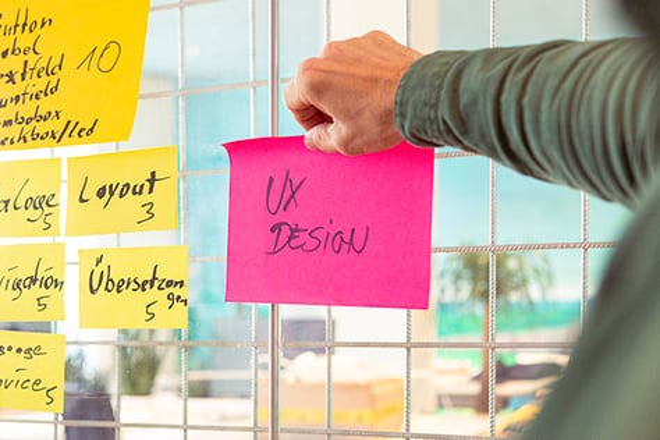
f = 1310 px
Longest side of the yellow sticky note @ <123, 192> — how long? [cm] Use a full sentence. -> The overall length of the yellow sticky note @ <123, 192> works out to 8.0 centimetres.
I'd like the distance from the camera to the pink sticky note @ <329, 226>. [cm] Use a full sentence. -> The camera depth at the pink sticky note @ <329, 226> is 81.1 centimetres.
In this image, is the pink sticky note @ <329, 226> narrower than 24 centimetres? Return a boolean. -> True
